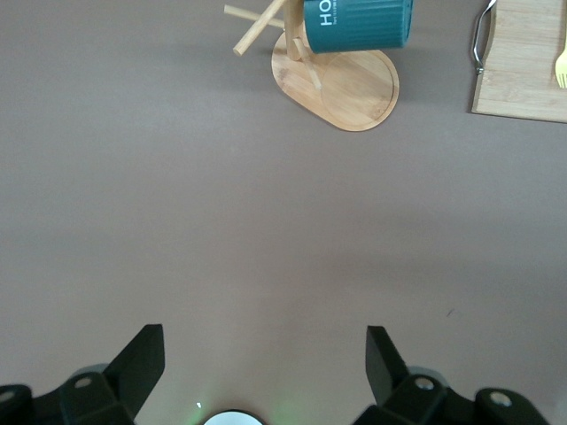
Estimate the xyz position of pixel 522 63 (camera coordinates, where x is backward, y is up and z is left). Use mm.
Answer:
(-543, 244, -376)

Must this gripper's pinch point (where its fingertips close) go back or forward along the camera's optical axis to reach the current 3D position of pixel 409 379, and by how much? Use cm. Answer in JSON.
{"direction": "back", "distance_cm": 5.5}

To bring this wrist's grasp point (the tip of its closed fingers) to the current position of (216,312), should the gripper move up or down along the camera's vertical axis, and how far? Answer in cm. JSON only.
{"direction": "down", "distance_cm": 11.9}

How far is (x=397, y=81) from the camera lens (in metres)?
0.558

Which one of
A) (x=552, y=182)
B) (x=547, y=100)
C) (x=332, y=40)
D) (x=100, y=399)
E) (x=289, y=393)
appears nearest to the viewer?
(x=100, y=399)

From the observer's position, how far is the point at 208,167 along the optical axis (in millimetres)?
601

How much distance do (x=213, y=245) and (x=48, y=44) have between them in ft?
1.434

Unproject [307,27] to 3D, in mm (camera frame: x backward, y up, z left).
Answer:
(-337, 187, -21)

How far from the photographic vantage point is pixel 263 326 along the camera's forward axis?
0.652 metres

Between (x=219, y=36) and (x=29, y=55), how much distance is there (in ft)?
1.061

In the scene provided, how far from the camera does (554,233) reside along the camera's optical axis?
60.7 cm

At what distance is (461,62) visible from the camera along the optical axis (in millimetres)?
561

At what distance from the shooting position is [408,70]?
0.565m

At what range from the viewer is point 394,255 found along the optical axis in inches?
24.44

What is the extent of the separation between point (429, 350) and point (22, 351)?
0.796m

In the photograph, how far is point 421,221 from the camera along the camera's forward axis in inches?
23.96

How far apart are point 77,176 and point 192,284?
0.928ft

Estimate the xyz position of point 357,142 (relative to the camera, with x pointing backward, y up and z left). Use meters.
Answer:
(-0.587, 0.125, -0.122)

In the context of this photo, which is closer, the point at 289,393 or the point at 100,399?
the point at 100,399

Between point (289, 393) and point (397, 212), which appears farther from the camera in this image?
point (289, 393)

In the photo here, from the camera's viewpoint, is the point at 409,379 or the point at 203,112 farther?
the point at 203,112

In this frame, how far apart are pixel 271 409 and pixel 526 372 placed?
0.500m

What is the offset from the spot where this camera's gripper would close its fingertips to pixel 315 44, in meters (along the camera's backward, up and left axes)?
(-0.188, 0.239, -0.041)

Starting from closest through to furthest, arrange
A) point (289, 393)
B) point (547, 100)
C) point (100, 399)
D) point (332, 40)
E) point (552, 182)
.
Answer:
point (100, 399) < point (332, 40) < point (547, 100) < point (552, 182) < point (289, 393)

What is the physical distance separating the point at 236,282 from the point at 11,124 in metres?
0.482

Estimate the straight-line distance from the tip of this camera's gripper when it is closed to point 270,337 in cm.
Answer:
52.1

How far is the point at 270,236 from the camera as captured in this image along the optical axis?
62.0 centimetres
